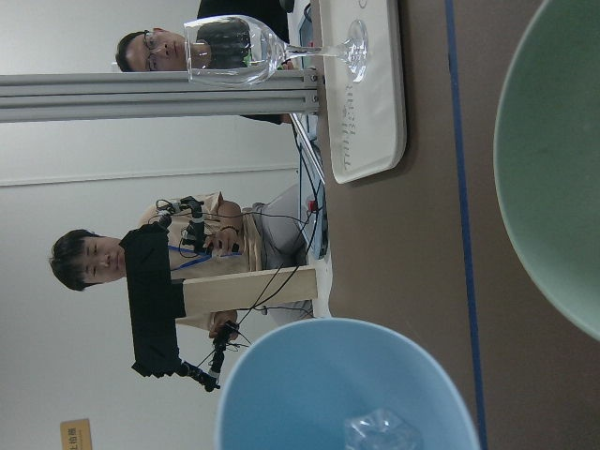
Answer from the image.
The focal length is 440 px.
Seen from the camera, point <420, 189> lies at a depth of 0.39 metres.
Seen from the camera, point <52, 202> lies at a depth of 2.42 metres.
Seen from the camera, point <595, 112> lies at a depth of 0.18 metres.
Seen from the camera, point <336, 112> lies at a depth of 0.60 metres.
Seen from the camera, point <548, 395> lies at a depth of 0.26 metres.
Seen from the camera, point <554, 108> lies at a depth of 0.18 metres.
